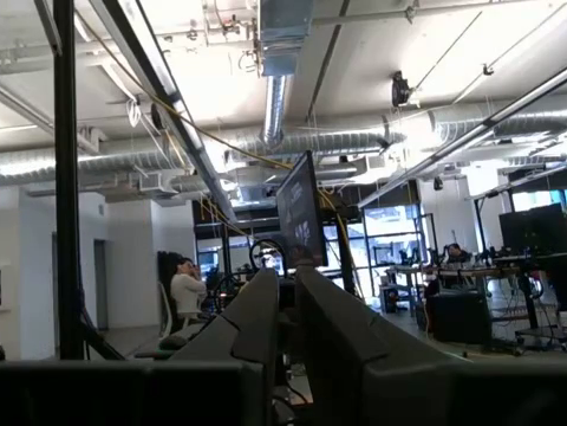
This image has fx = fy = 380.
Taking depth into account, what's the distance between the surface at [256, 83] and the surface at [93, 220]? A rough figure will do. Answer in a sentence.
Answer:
They're about 3.4m apart.
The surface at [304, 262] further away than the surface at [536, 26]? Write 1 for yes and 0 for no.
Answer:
0
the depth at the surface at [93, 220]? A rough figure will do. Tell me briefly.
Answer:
5.4m, roughly.
